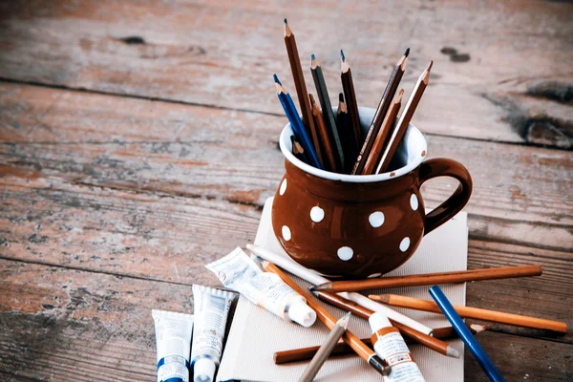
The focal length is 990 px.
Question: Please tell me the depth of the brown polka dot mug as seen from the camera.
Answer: about 656 millimeters

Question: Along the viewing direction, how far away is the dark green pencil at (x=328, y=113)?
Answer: about 682 millimeters

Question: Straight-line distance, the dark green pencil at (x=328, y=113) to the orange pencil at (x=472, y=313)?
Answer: about 168 millimeters

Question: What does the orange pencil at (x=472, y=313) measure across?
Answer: about 7 millimeters

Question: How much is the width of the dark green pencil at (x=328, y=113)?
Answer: about 7 millimeters

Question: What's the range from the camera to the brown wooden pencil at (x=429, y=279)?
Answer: about 693 millimeters

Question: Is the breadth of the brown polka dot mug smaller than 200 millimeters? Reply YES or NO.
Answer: YES

